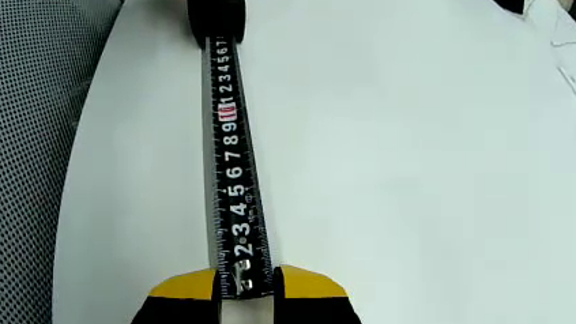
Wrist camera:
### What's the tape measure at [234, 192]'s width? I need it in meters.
approximately 0.023 m

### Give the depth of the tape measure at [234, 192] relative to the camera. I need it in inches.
approximately 5.5 in

